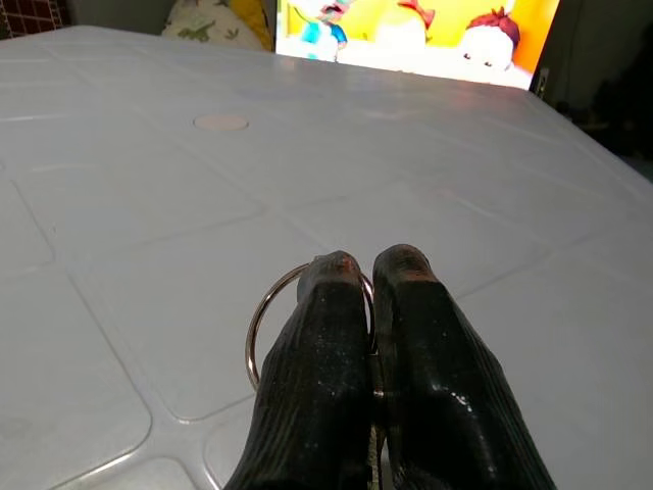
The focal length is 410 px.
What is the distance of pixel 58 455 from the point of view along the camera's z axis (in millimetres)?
127

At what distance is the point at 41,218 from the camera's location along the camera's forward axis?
237mm

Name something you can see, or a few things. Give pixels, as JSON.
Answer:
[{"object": "key ring", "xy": [264, 304]}]

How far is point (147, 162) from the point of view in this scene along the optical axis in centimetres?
31.0

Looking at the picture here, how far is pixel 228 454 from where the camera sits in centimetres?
13.0

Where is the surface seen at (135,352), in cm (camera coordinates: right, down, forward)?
(-7.5, 4.4, 16.1)

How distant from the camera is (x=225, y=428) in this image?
137 mm

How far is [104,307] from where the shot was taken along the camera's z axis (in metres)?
0.181

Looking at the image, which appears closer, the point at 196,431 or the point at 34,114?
the point at 196,431

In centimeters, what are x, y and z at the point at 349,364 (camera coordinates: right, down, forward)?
(0.4, 1.9, 6.1)

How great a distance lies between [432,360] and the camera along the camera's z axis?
61mm

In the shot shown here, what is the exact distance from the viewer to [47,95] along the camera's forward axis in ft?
1.445

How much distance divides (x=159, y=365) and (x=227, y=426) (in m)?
0.038

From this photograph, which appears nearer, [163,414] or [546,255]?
[163,414]

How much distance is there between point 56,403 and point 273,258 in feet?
0.365

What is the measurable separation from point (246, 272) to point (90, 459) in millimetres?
102

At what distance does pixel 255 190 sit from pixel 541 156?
280mm
